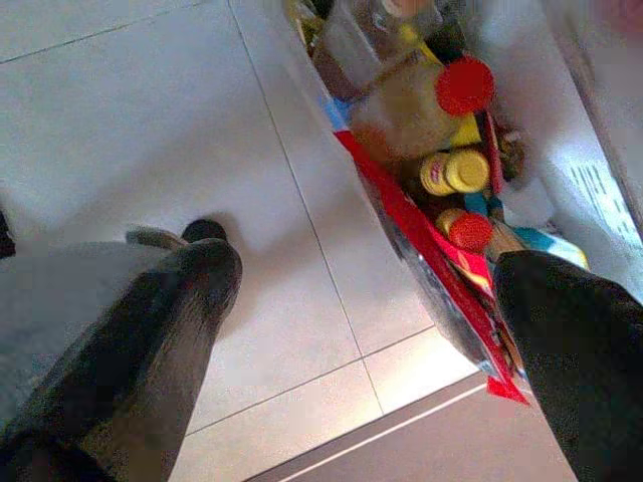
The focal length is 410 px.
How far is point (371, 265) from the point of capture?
681 millimetres

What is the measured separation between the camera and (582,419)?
0.07 m

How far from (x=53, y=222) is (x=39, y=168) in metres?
0.07

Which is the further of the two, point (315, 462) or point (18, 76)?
point (315, 462)

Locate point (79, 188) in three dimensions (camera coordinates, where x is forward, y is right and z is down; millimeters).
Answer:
(559, -334, -66)

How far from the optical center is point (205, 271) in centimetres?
8.2

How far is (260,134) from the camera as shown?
1.980 ft

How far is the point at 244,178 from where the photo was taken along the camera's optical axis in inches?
24.05

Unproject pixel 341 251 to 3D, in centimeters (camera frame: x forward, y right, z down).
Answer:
(66.6, 3.1, 2.5)

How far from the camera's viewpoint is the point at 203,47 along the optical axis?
1.881 feet

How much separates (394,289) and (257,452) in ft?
1.19

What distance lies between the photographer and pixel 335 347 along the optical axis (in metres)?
0.69

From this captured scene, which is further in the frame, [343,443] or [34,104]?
[343,443]

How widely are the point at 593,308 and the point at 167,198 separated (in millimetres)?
589

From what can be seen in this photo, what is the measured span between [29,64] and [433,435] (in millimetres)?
859

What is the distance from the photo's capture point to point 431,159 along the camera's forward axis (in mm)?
302

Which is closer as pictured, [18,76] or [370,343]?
[18,76]

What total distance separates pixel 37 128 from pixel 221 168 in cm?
24.3

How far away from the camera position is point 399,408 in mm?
732

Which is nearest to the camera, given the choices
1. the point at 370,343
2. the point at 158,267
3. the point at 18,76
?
the point at 158,267

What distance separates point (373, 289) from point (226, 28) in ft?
1.51

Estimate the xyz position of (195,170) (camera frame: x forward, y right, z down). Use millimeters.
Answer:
(588, -183, -96)

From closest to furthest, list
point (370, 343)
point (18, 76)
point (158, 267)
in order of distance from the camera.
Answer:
point (158, 267)
point (18, 76)
point (370, 343)
